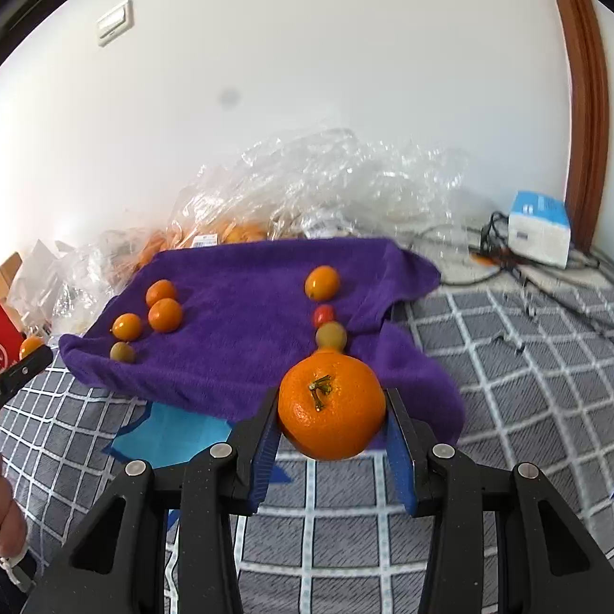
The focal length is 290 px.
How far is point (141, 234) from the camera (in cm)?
41.1
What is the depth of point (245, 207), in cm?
40.1
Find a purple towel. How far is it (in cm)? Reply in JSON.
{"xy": [246, 329], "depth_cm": 27.0}
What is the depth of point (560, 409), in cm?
15.3
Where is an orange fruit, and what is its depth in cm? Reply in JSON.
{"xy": [332, 405], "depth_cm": 9.3}
